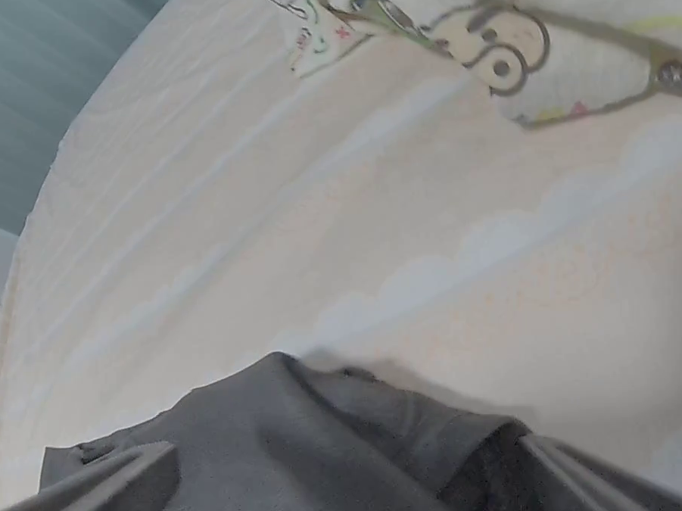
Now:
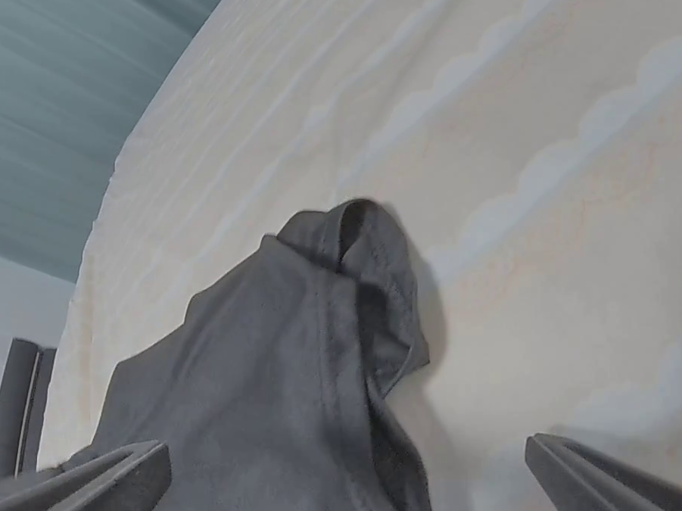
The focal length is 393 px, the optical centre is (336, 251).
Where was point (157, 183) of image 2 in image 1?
[58, 242]
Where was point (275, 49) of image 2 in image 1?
[131, 180]
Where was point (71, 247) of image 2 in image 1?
[19, 204]
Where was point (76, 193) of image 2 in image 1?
[31, 157]
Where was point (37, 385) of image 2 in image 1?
out of view
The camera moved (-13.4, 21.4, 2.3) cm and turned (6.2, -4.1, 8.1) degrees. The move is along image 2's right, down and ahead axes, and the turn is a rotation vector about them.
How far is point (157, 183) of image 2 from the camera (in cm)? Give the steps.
In image 1: (58, 242)
Lens distortion: too large to triangulate
Estimated depth ≈ 56.9 cm
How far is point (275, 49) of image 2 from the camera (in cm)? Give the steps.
In image 1: (131, 180)
Lens distortion: too large to triangulate
Estimated depth ≈ 39.2 cm
